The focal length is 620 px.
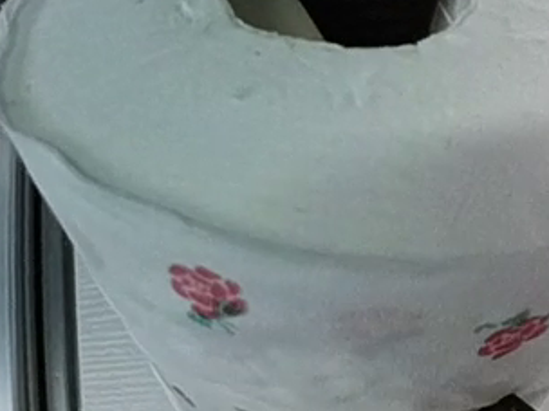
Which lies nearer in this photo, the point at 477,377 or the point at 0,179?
the point at 477,377

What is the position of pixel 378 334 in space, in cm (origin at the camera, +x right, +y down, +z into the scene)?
(1.2, 1.4, 6.7)

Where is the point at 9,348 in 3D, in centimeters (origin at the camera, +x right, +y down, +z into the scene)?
(-11.1, 6.4, 24.4)

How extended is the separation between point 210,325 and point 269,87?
29mm

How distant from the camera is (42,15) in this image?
0.085 meters

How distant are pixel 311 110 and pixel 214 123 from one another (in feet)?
0.035

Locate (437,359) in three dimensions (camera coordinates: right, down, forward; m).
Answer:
(0.020, 0.019, 0.073)

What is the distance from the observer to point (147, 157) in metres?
0.063

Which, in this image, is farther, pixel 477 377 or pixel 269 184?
pixel 477 377

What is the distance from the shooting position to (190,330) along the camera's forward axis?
7.6 centimetres

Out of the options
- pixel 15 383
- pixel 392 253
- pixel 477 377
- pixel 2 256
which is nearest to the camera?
pixel 392 253

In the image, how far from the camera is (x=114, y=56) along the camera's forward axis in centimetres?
7.6

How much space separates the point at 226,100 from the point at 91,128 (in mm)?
16

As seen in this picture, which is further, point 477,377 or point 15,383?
point 15,383

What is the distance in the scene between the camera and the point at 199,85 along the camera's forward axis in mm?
71

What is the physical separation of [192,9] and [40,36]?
0.86 inches

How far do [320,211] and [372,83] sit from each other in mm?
19

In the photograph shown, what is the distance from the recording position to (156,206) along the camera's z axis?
6.0cm

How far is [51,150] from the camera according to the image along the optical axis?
0.214 feet

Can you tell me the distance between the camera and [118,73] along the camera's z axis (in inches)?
2.88

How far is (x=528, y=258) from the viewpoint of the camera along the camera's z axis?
0.189 ft

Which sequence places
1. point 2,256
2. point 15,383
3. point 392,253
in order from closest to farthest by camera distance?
point 392,253, point 15,383, point 2,256
